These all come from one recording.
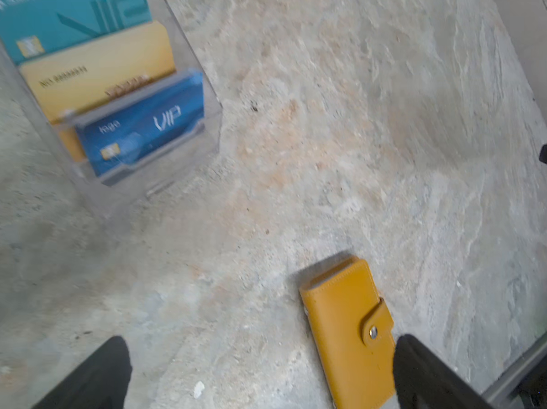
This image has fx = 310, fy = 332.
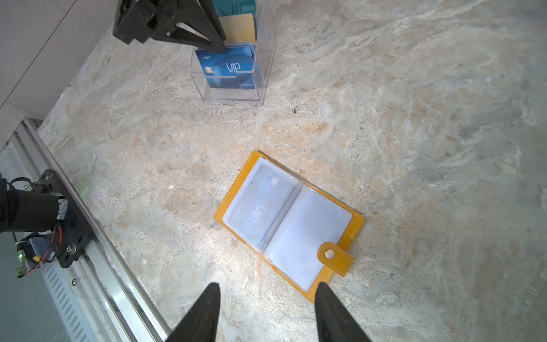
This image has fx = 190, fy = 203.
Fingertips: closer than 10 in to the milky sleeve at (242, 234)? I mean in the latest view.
Yes.
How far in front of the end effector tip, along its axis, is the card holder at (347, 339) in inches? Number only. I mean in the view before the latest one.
4.2
